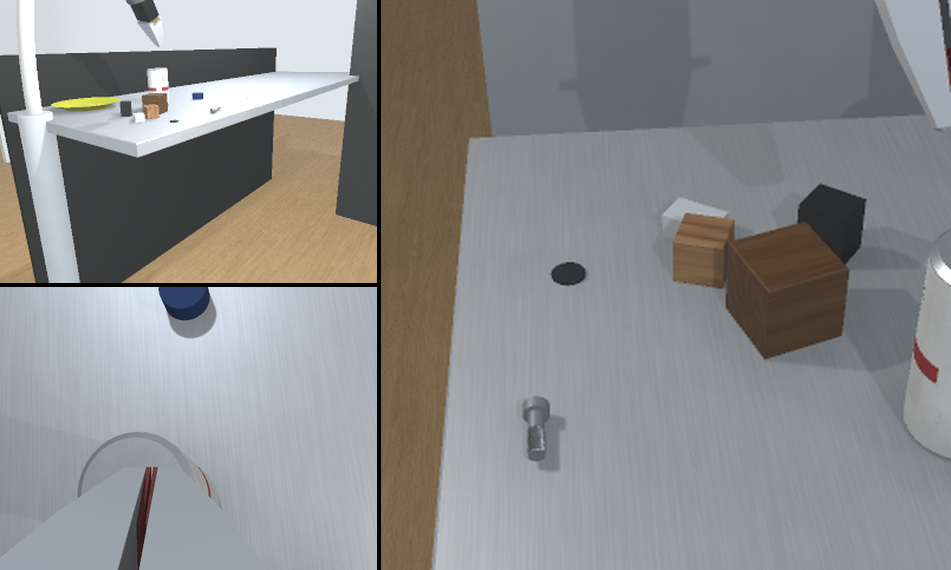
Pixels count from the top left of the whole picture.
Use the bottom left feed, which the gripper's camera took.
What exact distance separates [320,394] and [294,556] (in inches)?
4.95

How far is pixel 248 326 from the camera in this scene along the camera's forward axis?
375mm

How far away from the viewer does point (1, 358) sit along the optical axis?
411mm

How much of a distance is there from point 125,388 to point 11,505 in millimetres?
140

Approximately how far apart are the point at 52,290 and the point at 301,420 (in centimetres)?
25.9

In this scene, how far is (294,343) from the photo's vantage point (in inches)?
14.34

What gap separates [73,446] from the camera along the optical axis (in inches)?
14.91

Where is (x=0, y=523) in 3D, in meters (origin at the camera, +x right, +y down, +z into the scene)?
(-0.161, 0.081, 0.375)

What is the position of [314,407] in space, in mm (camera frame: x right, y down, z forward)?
(98, -16, 350)

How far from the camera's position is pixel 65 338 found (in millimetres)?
404

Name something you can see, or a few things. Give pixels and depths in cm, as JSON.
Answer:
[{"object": "cylinder", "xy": [184, 292], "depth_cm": 36.8}]

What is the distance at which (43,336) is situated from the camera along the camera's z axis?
1.340ft

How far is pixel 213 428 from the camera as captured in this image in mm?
360

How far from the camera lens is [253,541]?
336 mm
